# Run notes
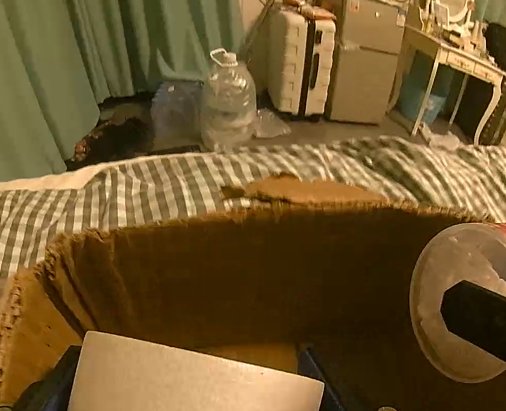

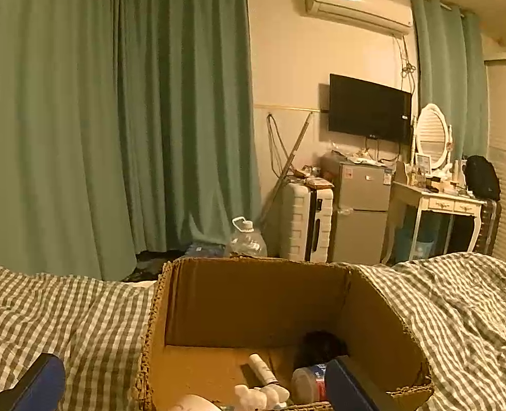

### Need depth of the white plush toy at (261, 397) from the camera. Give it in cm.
30.4 centimetres.

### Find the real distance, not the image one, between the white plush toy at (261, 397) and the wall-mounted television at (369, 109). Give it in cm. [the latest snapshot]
238.7 centimetres.

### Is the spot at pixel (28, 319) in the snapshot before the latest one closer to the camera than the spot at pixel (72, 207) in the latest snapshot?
Yes.

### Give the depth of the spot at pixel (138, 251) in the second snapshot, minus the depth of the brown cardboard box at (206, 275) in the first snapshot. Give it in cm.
206.6 centimetres.

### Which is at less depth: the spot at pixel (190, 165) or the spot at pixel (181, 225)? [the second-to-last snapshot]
The spot at pixel (181, 225).

